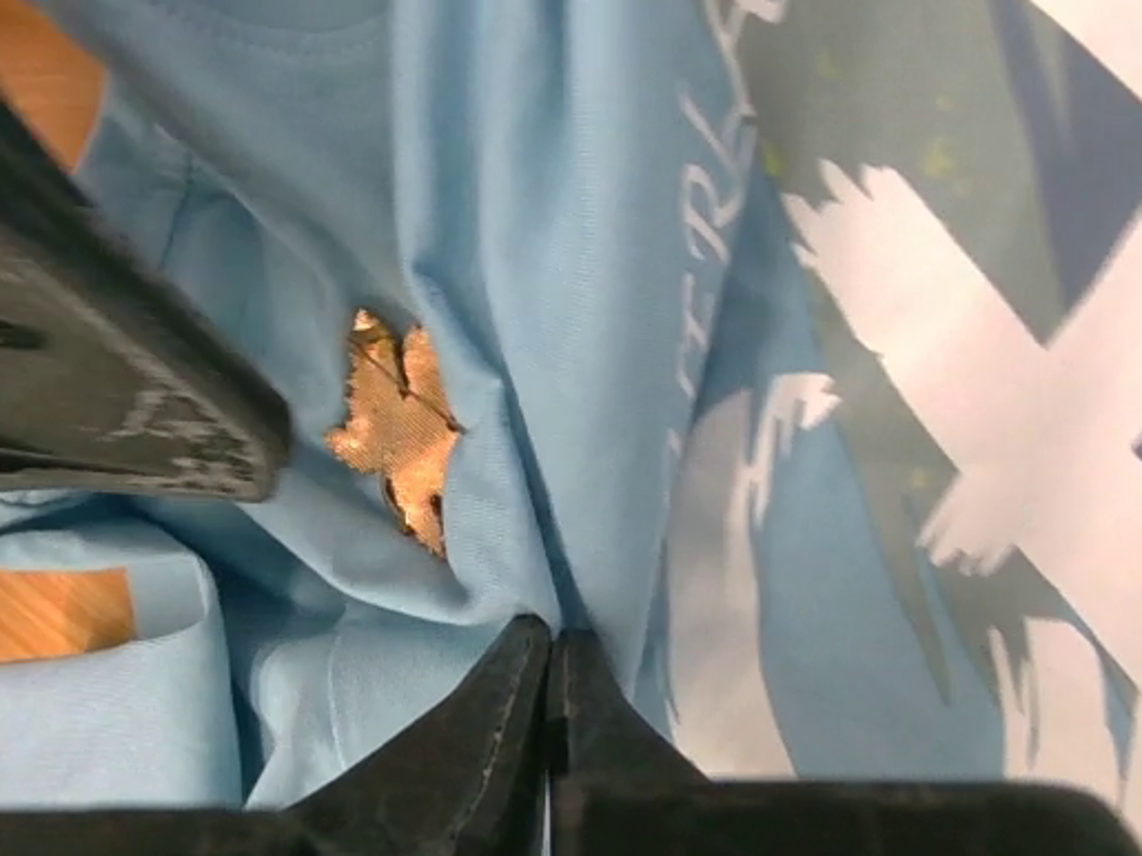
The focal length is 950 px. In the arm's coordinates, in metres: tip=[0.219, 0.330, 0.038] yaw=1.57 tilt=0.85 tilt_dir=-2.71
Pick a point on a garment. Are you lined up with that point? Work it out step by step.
Garment: at (546, 220)
Going straight down, the gripper lands at: (610, 611)
Error right in the image ≈ 0.003 m
Error up in the image ≈ 0.063 m
Image right, in the arm's axes = (cos(yaw), sin(yaw)) = (cos(1.57), sin(1.57)) = (0.001, 1.000)
Image up, in the arm's axes = (-sin(yaw), cos(yaw)) = (-1.000, 0.001)
Move = error right × image right + error up × image up = 0.003 × (0.001, 1.000) + 0.063 × (-1.000, 0.001) = (-0.063, 0.003) m
New position = tip + move = (0.219, 0.330) + (-0.063, 0.003) = (0.156, 0.333) m
Distance to move = √((-0.063)² + 0.003²) = 0.063 m
Lined up (within 0.02 m)? 0.063 ≥ 0.02, so no
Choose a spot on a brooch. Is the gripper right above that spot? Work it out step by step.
Brooch: at (398, 431)
Going straight down, the gripper lands at: (610, 611)
Error right in the image ≈ -0.039 m
Error up in the image ≈ 0.032 m
Image right, in the arm's axes = (cos(yaw), sin(yaw)) = (cos(1.57), sin(1.57)) = (0.001, 1.000)
Image up, in the arm's axes = (-sin(yaw), cos(yaw)) = (-1.000, 0.001)
Move = error right × image right + error up × image up = -0.039 × (0.001, 1.000) + 0.032 × (-1.000, 0.001) = (-0.032, -0.039) m
New position = tip + move = (0.219, 0.330) + (-0.032, -0.039) = (0.187, 0.291) m
Distance to move = √((-0.032)² + (-0.039)²) = 0.050 m
Lined up (within 0.02 m)? 0.050 ≥ 0.02, so no
